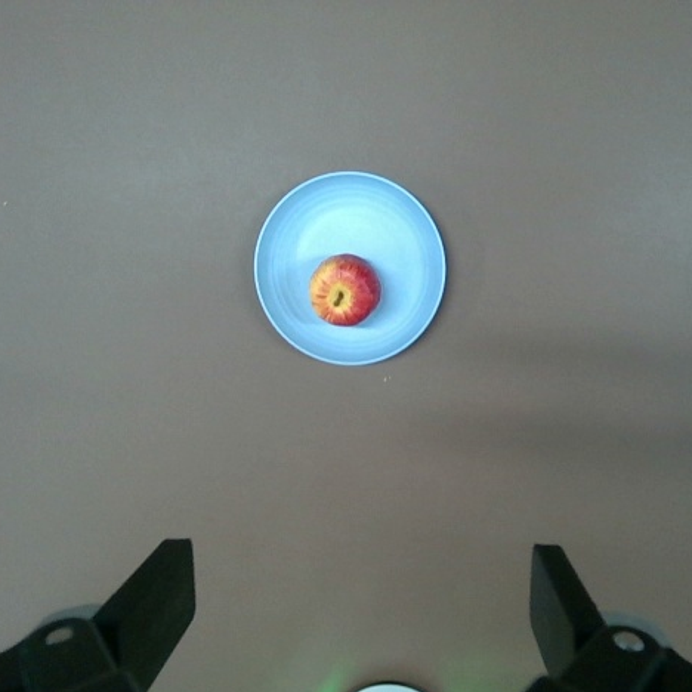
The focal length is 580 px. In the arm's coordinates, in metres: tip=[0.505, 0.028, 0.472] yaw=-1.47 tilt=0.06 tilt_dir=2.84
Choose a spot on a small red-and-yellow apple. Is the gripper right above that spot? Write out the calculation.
Small red-and-yellow apple: pixel (343, 284)
Going straight down, the gripper lands at: (400, 355)
Error right in the picture ≈ -0.053 m
Error up in the picture ≈ 0.079 m
Picture right, in the arm's axes = (cos(yaw), sin(yaw)) = (cos(-1.47), sin(-1.47)) = (0.101, -0.995)
Picture up, in the arm's axes = (-sin(yaw), cos(yaw)) = (0.995, 0.101)
Move = error right × picture right + error up × picture up = -0.053 × (0.101, -0.995) + 0.079 × (0.995, 0.101) = (0.073, 0.061) m
Target = tip + move = (0.505, 0.028) + (0.073, 0.061) = (0.578, 0.089) m
Length of the move = √(0.073² + 0.061²) = 0.095 m
Lined up (within 0.02 m)? 0.095 ≥ 0.02, so no
